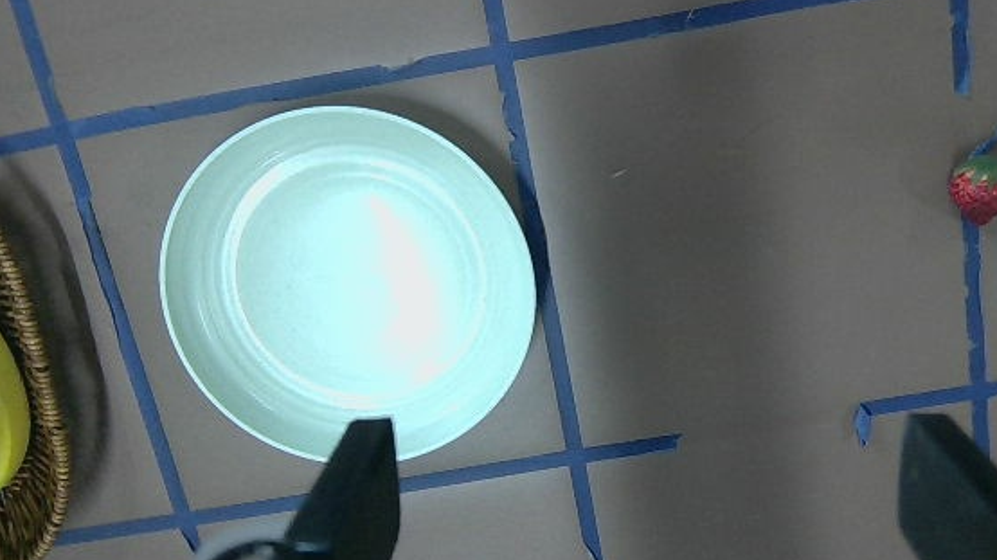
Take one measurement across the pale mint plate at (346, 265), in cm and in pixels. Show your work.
Real span ≈ 19.6 cm
Edges: (161, 282), (533, 282)
Apparent span = 533 - 161 = 372 px
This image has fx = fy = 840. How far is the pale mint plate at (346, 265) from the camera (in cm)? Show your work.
Depth = focal length * real span / apparent span = 840 * 19.6 / 372 = 44.3 cm
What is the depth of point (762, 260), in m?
0.469
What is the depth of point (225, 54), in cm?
43.6
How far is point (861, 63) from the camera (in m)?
0.442
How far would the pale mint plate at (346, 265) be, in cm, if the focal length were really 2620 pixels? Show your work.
Depth = focal length * real span / apparent span = 2620 * 19.6 / 372 = 138.0 cm
